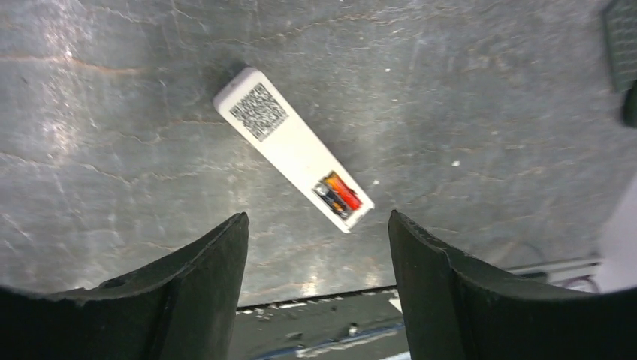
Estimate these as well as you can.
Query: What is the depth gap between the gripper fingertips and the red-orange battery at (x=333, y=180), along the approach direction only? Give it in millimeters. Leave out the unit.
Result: 77
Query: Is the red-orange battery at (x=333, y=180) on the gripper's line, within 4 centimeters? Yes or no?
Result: no
